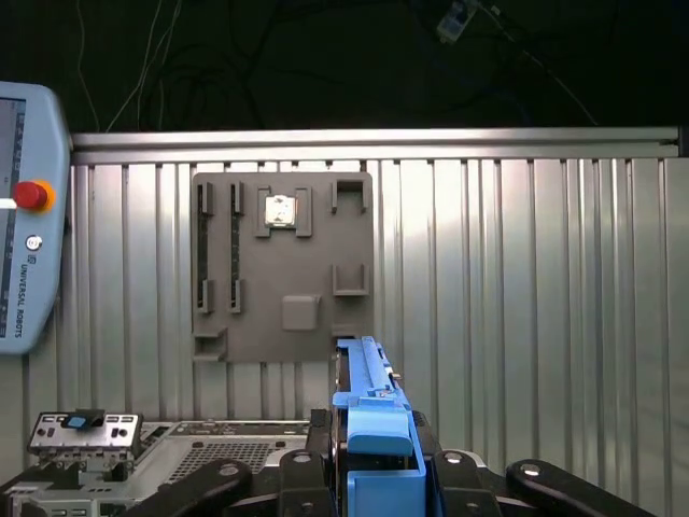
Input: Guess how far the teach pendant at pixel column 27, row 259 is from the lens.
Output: 45.8 cm
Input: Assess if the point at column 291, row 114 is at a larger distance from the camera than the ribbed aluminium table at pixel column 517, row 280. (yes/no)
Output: yes
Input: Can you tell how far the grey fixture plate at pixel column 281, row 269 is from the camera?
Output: 48.9 cm
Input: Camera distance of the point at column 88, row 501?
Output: 32.0 cm
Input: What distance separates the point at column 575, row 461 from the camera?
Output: 50.3 cm
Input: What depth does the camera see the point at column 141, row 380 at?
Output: 49.6 cm
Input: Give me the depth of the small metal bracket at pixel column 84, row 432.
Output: 36.3 cm
